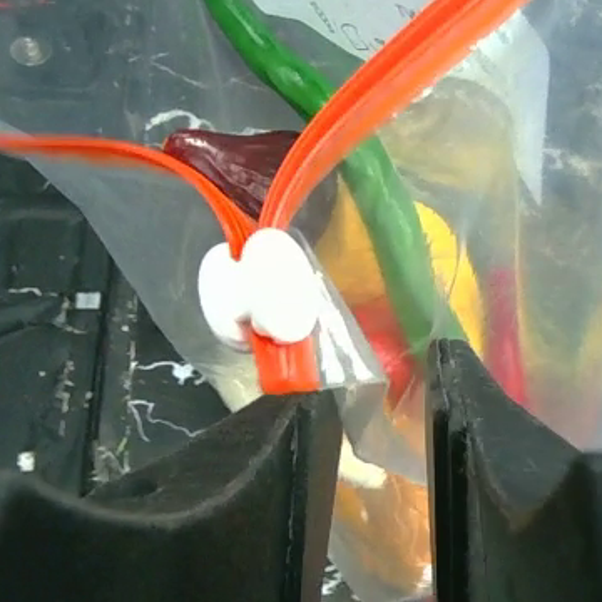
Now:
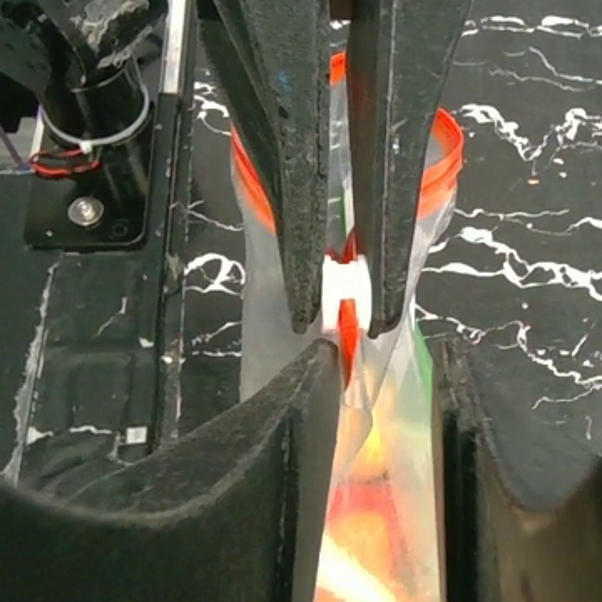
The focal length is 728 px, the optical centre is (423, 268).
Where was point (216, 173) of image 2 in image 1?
[183, 26]
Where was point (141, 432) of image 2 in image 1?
[93, 298]
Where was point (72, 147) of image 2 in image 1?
out of view
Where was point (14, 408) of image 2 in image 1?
out of view
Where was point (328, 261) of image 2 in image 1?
moved
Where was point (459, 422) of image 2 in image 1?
on the gripper
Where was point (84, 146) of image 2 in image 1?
out of view
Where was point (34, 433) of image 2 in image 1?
out of view
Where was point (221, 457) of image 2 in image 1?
on the gripper
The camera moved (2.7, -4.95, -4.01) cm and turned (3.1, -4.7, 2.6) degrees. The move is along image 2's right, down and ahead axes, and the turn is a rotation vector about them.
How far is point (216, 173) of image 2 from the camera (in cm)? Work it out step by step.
Match in image 1: (183, 26)
Lens distortion: small
Without the rotation = (183, 26) rotated by (-3.1, 4.7, -2.6) degrees = (241, 83)
Parallax in y = 83 − 173 = -90 px
Pixels from centre = 83 − 268 = -185 px
Depth = (focal length × move down − pixels from centre × move ahead) ÷ parallax = (728 × (-4.95) − (-185) × (-4.01)) ÷ (-90) = (-3603.6 − 741.85) ÷ (-90) = -4345.45 ÷ (-90) = 48.3 cm
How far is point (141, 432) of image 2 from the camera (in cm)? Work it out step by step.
Match in image 1: (93, 298)
Lens distortion: small
Without the rotation = (93, 298) rotated by (-3.1, 4.7, -2.6) degrees = (164, 349)
Parallax in y = 349 − 432 = -83 px
Pixels from centre = 349 − 268 = 81 px
Depth = (focal length × move down − pixels from centre × move ahead) ÷ parallax = (728 × (-4.95) − 81 × (-4.01)) ÷ (-83) = (-3603.6 − (-324.81)) ÷ (-83) = -3278.79 ÷ (-83) = 39.5 cm
